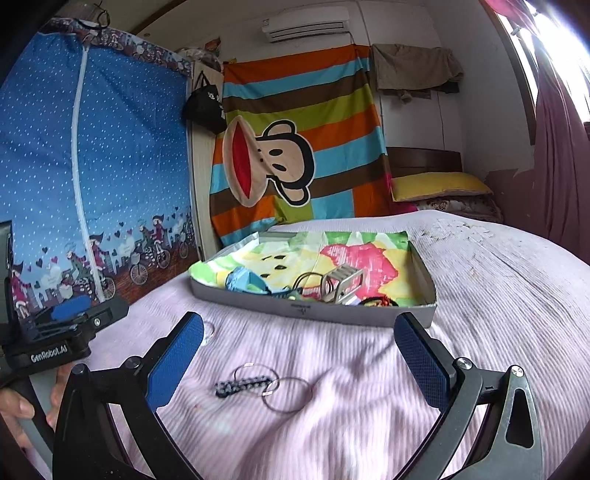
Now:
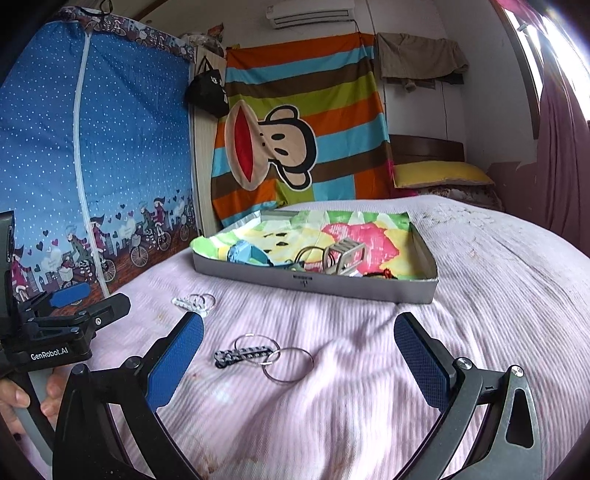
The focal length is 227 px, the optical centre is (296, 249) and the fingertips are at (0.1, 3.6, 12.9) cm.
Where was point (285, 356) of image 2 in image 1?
[284, 386]
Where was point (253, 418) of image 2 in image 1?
[253, 449]
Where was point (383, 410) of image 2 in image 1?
[379, 439]
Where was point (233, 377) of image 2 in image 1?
[234, 408]
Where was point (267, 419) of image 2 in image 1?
[267, 449]
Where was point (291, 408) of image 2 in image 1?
[290, 438]
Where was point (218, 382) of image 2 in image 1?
[219, 413]
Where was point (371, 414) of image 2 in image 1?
[367, 444]
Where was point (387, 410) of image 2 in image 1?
[383, 439]
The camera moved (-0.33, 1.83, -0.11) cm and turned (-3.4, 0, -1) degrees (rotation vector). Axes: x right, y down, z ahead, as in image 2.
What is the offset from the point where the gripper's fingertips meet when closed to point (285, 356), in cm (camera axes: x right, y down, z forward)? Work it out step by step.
Same point in image 1: (284, 386)
Lens distortion: too large to triangulate
Depth by eye ≈ 19.4 cm
Right of the camera ≈ -1.0 cm
Down from the camera ≈ 9.9 cm
From the fingertips = (right, down, depth) - fingertips = (-1.0, 9.9, 19.4) - (0.1, 3.6, 12.9) = (-1.1, 6.3, 6.5) cm
Would closing now pinch that exact spot? no
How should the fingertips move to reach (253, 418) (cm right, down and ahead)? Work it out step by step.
Same point in image 1: (253, 449)
Lens distortion: too large to triangulate
Depth by eye ≈ 12.3 cm
Right of the camera ≈ -3.0 cm
Down from the camera ≈ 11.8 cm
From the fingertips = (right, down, depth) - fingertips = (-3.0, 11.8, 12.3) - (0.1, 3.6, 12.9) = (-3.1, 8.2, -0.6) cm
Would closing now pinch that exact spot? no
